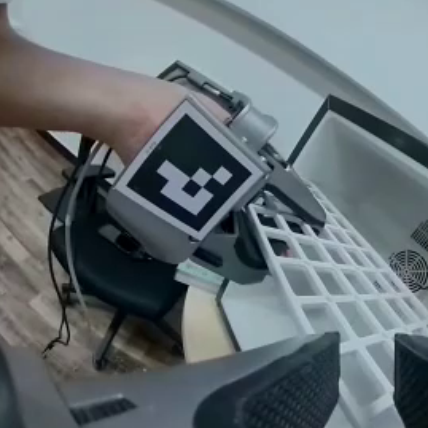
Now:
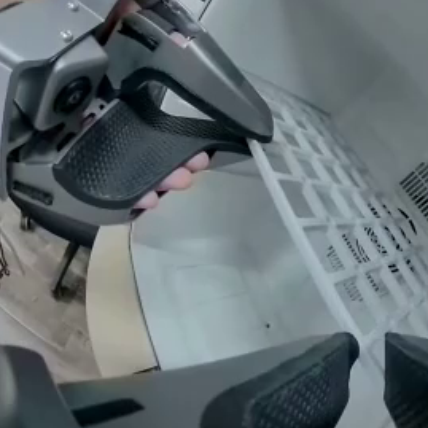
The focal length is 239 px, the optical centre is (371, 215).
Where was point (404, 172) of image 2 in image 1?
[412, 229]
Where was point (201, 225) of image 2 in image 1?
[275, 284]
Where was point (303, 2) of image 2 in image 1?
[348, 146]
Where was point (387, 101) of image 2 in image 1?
[394, 189]
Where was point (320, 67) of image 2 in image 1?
[355, 176]
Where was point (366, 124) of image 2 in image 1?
[384, 205]
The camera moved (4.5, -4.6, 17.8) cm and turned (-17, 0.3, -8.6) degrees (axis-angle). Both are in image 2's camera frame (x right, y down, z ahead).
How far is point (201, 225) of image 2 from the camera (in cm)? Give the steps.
In image 1: (275, 284)
Lens distortion: too large to triangulate
Depth by eye ≈ 32.9 cm
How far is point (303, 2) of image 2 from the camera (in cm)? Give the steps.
In image 1: (348, 146)
Lens distortion: too large to triangulate
Depth by eye ≈ 16.3 cm
